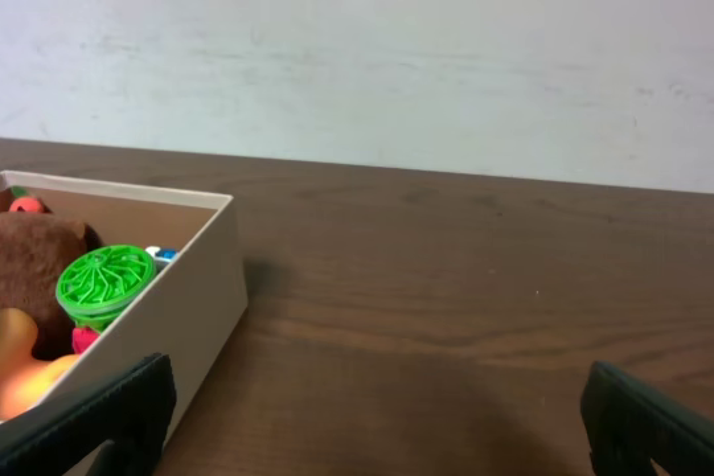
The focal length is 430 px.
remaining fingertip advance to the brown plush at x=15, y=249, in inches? 6.3
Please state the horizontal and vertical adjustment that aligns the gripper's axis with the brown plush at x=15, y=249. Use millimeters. left: 219 and down: 44
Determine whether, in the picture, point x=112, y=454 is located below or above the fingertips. below
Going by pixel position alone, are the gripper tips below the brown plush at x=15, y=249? yes
